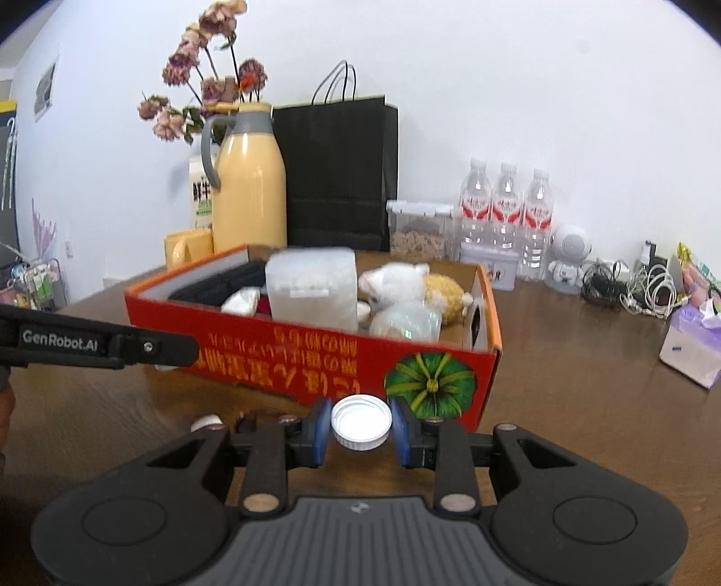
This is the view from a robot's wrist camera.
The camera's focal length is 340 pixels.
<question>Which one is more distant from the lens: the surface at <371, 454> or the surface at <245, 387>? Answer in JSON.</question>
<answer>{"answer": "surface at <245, 387>"}</answer>
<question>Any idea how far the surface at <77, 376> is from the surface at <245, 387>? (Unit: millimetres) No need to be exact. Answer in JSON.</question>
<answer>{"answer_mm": 198}</answer>
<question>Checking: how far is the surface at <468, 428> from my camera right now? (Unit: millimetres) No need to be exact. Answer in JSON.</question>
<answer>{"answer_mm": 212}</answer>
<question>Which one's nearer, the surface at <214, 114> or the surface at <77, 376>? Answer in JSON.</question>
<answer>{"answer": "surface at <77, 376>"}</answer>
